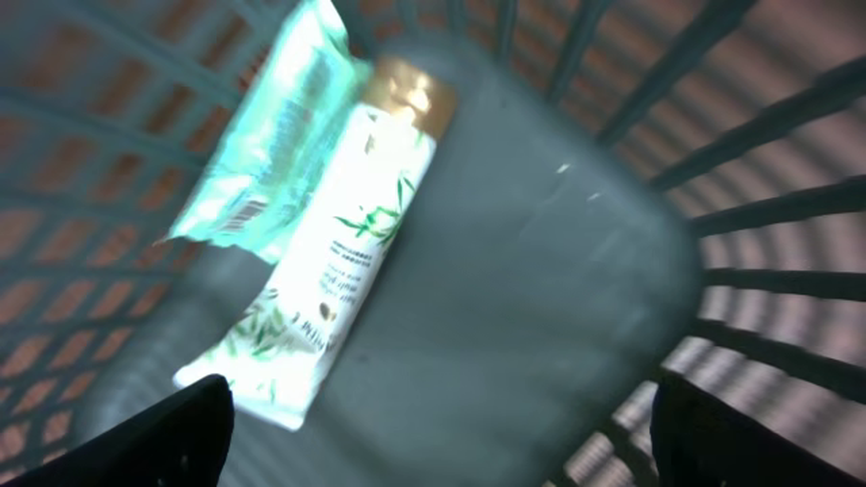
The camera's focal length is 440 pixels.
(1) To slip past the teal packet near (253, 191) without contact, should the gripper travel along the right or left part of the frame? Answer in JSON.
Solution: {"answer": "right"}
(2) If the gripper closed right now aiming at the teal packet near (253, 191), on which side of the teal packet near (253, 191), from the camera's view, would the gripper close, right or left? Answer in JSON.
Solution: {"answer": "right"}
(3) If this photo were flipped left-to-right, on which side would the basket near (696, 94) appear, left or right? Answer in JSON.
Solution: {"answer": "left"}
